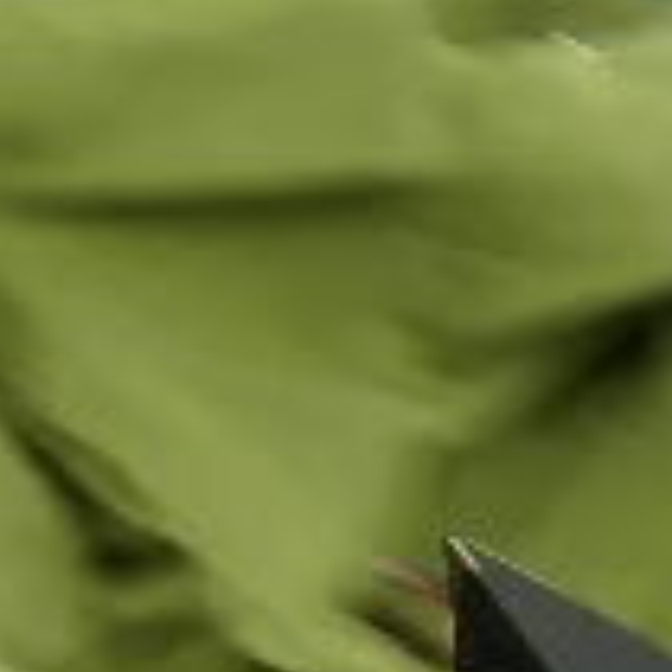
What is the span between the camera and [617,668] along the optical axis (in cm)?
12.4

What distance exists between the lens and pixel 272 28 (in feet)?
0.77

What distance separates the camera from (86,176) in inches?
9.00

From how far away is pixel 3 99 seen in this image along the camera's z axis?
0.713 ft

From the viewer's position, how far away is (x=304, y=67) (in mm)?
238
